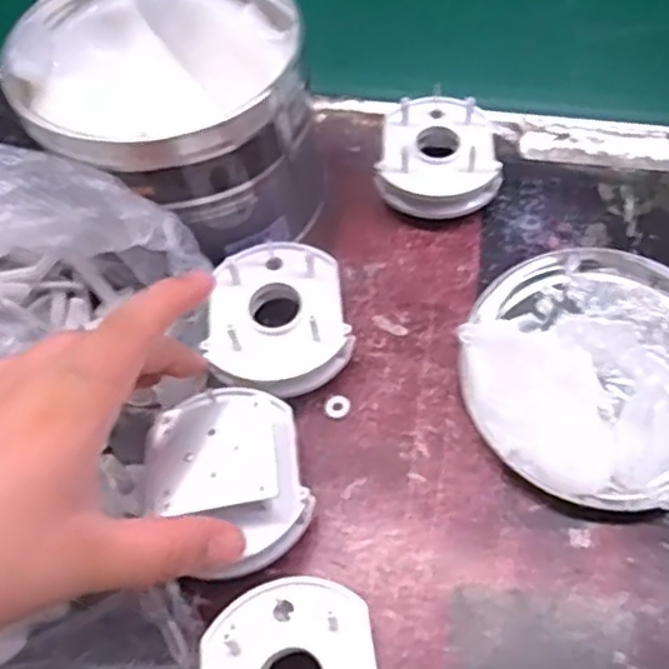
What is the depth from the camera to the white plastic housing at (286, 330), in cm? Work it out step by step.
Edge pixels: (279, 242), (279, 398)
Physical size parallel to the image plane ≈ 7.2 cm
Size in the image = 398 − 242 = 156 px
Focal length ≈ 760 px
Depth = focal length × physical size / size in the image = 760 × 7.2 / 156 = 35.1 cm
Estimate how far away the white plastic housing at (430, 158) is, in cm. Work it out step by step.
Edge pixels: (374, 166), (502, 165)
Physical size parallel to the image plane ≈ 6.9 cm
Size in the image = √((502 − 374)² + (166 − 165)²) = 128 px
Depth = focal length × physical size / size in the image = 760 × 6.9 / 128 = 41.0 cm
